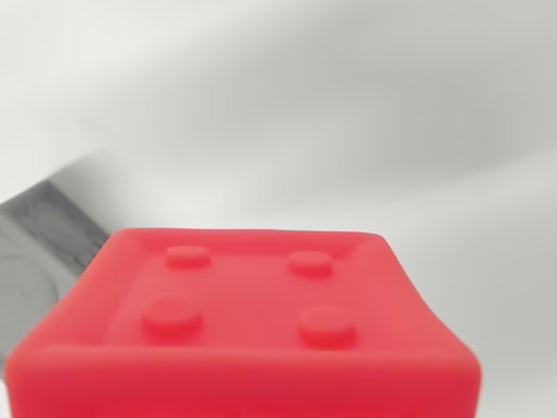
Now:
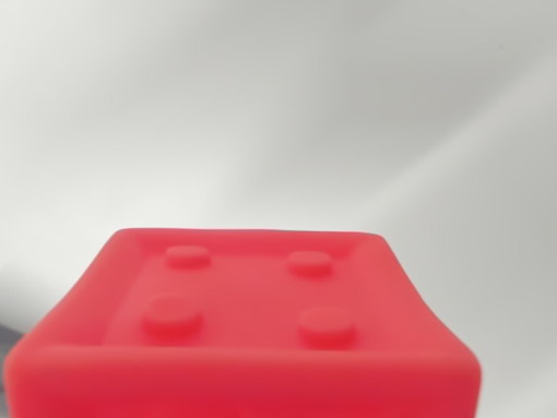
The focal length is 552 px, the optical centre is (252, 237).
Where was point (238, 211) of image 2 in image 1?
[332, 173]
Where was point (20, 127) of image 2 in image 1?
[169, 26]
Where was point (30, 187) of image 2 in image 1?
[154, 85]
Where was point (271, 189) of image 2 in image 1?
[368, 164]
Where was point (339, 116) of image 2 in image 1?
[452, 120]
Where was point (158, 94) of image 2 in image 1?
[306, 43]
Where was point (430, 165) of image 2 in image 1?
[511, 191]
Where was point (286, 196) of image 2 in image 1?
[379, 175]
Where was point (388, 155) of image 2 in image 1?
[479, 170]
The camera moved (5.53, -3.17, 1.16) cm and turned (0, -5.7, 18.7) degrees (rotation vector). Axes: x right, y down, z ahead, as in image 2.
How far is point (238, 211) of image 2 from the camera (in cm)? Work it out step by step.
Same point in image 1: (332, 173)
Lens distortion: small
Corrected for the turn = (332, 173) rotated by (0, 5.7, -18.7) degrees = (363, 140)
Shift in x = 363 - 238 = 125 px
Pixels from centre = 363 - 252 = 111 px
Depth = (focal length × move right - pixels from centre × move ahead) / shift = (552 × 5.53 - 111 × 1.16) / 125 = (3052.56 - 128.76) / 125 = 2923.8 / 125 = 23.4 cm
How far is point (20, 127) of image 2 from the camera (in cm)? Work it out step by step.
Same point in image 1: (169, 26)
Lens distortion: small
Corrected for the turn = (169, 26) rotated by (0, 5.7, -18.7) degrees = (162, 58)
Shift in x = 162 - 20 = 142 px
Pixels from centre = 162 - 252 = -90 px
Depth = (focal length × move right - pixels from centre × move ahead) / shift = (552 × 5.53 - (-90) × 1.16) / 142 = (3052.56 - (-104.4)) / 142 = 3156.96 / 142 = 22.2 cm
